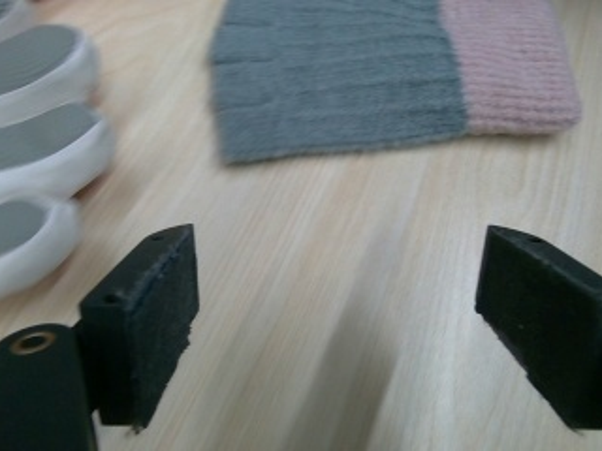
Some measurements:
How far from the glove at (356, 72) is point (380, 171)?
A: 87 mm
B: 42 mm
C: 178 mm
Answer: B
Check: the glove at (356, 72) nearer than 90 mm to camera?
A: Yes
B: No
Answer: B
Which object has the greater depth, point (162, 252) or point (202, 200)?
A: point (162, 252)
B: point (202, 200)
Answer: B
Tell me how far into the scene point (198, 237) sits, measured from the camera.
A: 144 mm
B: 75 mm
C: 21 mm
D: 39 mm
Answer: A
I'd like to know how much farther point (495, 81) is than point (307, 295) from where the camera is.
A: 26 mm
B: 15 mm
Answer: A
